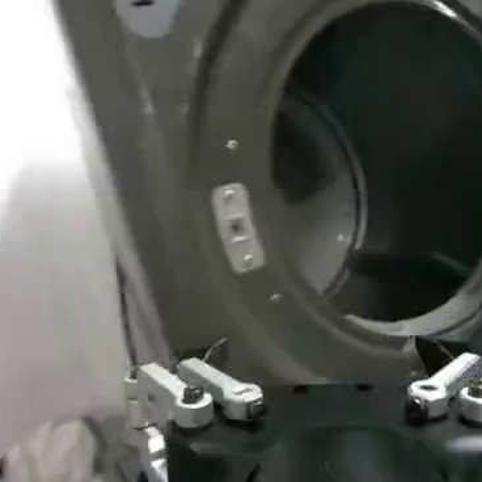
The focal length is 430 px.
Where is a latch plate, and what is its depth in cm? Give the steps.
Location: (237, 227)
Endpoints: (225, 184), (248, 270)
Apparent size = √((248 − 225)² + (270 − 184)²) = 89 px
Physical size ≈ 8.5 cm
Distance from the camera = focal length × physical size / apparent size = 430 × 8.5 / 89 = 41.1 cm
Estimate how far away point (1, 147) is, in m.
1.014
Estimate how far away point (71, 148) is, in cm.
103.7
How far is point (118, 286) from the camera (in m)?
1.070
